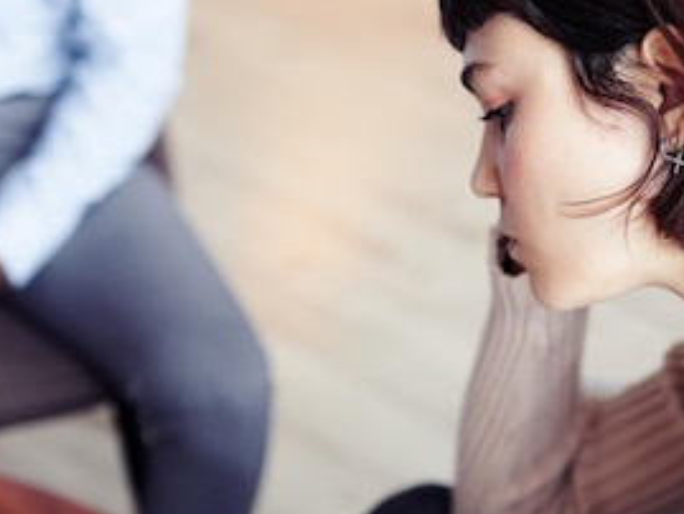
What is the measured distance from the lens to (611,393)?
130 centimetres

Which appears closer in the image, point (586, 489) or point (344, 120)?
point (586, 489)

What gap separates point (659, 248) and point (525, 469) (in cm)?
34

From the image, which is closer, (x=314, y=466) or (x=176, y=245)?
(x=176, y=245)

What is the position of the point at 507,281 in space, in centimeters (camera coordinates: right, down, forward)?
(14, 2, 117)

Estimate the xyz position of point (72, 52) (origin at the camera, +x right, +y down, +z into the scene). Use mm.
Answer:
(-319, -242, 1712)

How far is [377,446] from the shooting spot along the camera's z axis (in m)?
2.05

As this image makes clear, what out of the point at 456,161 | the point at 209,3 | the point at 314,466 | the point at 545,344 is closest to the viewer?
the point at 545,344

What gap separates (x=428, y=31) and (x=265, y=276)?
1.03 metres

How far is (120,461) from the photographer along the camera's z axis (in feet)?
6.56

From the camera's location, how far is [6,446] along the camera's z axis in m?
2.01

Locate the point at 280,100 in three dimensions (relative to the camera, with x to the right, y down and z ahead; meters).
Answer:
(-0.12, -0.32, 2.91)

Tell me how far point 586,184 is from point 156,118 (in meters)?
0.88

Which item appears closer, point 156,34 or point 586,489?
point 586,489

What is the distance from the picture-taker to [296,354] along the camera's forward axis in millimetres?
2216

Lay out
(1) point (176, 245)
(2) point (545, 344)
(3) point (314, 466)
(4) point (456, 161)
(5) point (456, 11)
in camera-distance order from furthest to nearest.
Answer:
(4) point (456, 161)
(3) point (314, 466)
(1) point (176, 245)
(2) point (545, 344)
(5) point (456, 11)

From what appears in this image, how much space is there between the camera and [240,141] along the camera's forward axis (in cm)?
276

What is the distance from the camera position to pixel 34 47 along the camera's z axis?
1.67 metres

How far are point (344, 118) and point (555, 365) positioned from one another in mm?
1736

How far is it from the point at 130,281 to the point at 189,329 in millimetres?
88

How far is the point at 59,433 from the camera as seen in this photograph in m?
2.04

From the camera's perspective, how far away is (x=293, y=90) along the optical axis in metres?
2.96

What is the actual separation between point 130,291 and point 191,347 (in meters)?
0.09
